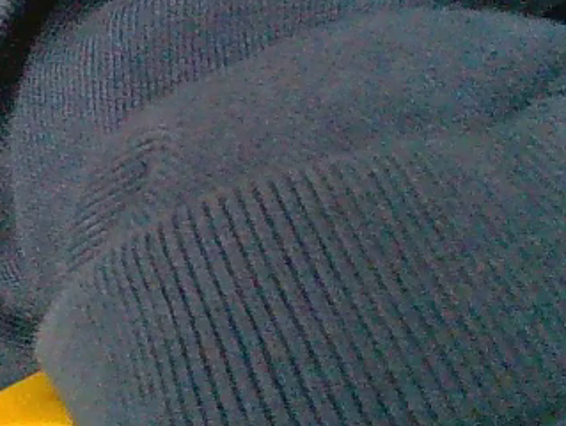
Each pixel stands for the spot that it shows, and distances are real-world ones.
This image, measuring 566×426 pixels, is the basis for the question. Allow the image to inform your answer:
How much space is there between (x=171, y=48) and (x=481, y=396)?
47 mm

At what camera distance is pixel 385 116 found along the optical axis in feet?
0.224

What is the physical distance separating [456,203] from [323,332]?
0.017 metres

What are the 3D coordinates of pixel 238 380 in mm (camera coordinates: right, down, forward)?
(-4, 13, 54)

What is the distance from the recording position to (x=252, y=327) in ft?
0.183

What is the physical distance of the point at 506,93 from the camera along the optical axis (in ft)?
0.237

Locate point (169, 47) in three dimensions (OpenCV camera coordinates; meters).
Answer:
(-0.013, -0.019, 0.076)

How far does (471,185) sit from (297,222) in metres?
0.016

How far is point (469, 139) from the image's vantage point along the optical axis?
67mm

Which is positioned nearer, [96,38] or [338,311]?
[338,311]

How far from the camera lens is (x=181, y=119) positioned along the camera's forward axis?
0.070 meters

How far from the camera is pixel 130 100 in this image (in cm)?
7.6

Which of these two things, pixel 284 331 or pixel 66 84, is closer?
pixel 284 331

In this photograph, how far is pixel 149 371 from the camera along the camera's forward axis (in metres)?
0.057

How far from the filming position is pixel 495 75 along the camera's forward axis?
7.3 centimetres

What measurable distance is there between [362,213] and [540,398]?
1.9 cm

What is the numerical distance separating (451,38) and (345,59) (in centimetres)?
1.1

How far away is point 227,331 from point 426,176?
0.022 metres

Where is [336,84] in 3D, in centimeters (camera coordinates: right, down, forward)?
(0.5, -1.3, 7.0)

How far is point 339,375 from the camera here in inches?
2.13
